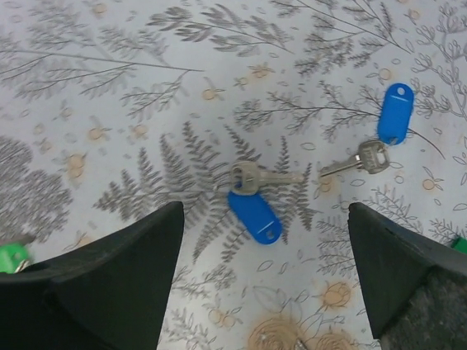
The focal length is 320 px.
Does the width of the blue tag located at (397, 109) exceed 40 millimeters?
No
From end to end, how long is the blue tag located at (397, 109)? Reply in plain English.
I make the blue tag located at (397, 109) about 48 millimeters.
